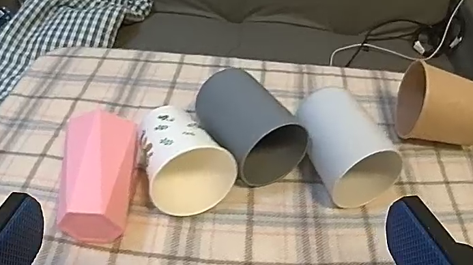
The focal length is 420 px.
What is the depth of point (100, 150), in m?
0.32
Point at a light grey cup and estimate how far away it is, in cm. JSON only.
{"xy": [349, 148], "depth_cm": 32.7}
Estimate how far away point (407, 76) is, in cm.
45.2
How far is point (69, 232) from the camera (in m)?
0.29
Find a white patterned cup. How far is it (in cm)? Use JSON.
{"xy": [185, 161], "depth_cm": 32.6}
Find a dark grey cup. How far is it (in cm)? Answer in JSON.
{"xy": [250, 127], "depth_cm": 34.2}
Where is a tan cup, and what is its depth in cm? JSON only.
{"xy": [444, 102], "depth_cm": 38.0}
